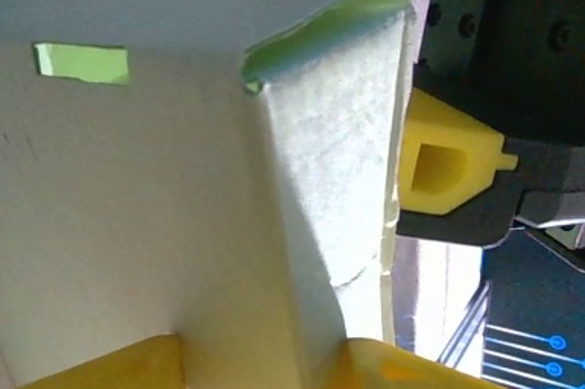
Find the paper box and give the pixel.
(132, 169)

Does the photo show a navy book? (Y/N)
N.

